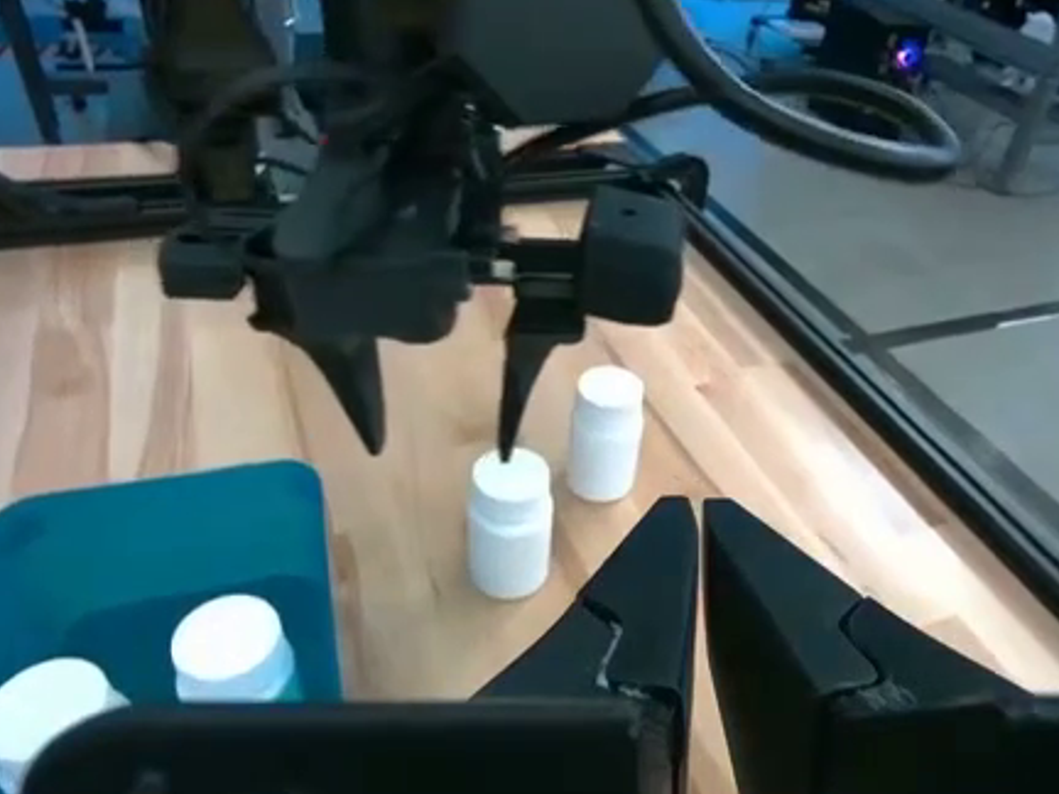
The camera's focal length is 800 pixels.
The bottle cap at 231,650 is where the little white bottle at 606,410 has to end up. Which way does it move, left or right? Left
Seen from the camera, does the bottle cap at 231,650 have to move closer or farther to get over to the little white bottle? Farther
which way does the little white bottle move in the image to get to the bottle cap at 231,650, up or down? Down
